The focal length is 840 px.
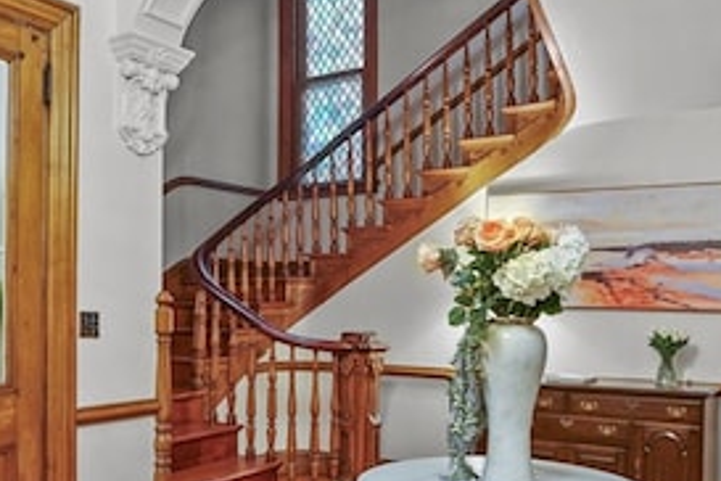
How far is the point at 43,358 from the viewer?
3.23 meters

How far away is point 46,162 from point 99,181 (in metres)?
0.27

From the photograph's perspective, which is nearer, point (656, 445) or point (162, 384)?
point (162, 384)

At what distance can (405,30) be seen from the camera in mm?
7690

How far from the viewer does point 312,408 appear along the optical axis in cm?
479

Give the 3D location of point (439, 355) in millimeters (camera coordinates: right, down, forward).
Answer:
(524, 787, 5631)

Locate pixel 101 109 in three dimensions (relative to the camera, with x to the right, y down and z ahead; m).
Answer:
(-1.11, -0.55, 3.57)

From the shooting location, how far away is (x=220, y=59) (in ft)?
27.4

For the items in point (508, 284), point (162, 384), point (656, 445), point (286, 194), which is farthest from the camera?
point (286, 194)

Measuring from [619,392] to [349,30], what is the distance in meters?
4.69

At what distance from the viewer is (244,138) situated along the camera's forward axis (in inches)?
326

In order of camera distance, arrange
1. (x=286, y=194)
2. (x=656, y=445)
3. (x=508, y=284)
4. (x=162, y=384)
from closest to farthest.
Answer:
1. (x=508, y=284)
2. (x=162, y=384)
3. (x=656, y=445)
4. (x=286, y=194)

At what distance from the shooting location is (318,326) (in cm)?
606

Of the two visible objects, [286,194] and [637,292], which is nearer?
[637,292]

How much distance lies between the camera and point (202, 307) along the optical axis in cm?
522

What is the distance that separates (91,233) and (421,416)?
117 inches

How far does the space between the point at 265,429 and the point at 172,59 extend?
8.59 feet

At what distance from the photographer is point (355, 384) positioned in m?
4.81

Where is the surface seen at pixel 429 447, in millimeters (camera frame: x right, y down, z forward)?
(459, 1421, 5622)

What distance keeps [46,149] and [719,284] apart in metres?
3.74

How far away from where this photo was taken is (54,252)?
326 cm

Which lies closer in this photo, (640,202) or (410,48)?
(640,202)

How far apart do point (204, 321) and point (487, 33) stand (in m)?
2.84
